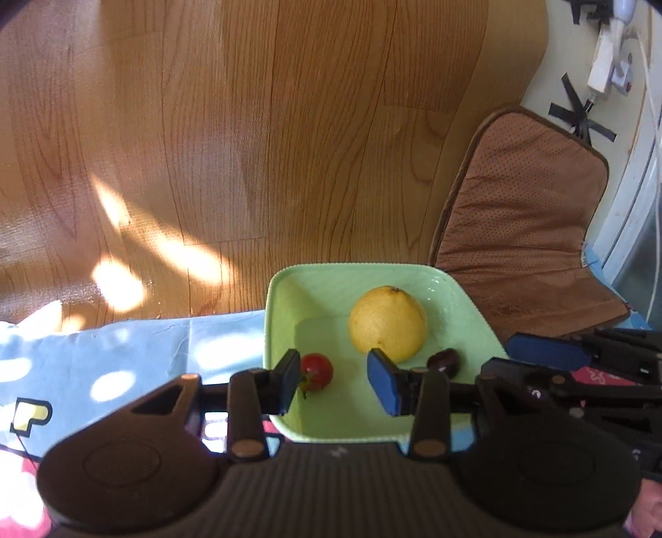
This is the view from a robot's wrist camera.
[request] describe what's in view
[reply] A black gripper is over a light green dish holding a yellow fruit, a small red fruit and a small dark one, with a blue patterned mat, a brown pad and a wood floor around it.
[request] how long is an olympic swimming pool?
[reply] 50 metres
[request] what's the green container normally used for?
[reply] holding or serving food
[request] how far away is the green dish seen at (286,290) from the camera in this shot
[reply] 26.3 cm
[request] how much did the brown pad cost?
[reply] Can't tell what the brown pad cost from a photo.
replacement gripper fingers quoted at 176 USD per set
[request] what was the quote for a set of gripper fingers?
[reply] The quote was 176 USD per set.
